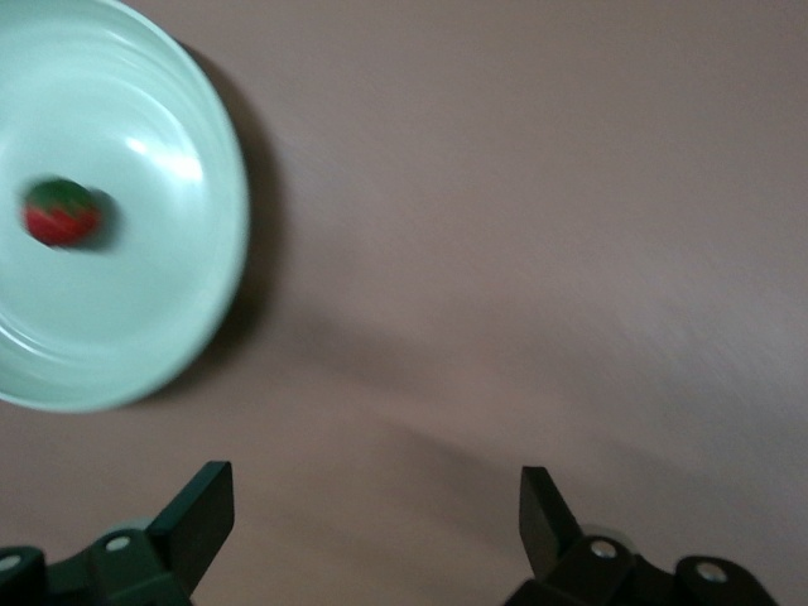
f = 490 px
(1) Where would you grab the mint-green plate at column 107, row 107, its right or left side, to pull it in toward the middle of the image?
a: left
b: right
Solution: b
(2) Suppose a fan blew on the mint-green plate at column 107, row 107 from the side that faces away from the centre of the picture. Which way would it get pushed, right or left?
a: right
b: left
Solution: a
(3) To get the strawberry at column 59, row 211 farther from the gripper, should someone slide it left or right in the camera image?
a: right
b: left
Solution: b
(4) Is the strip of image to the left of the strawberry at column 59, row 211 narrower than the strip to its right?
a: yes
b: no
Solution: a
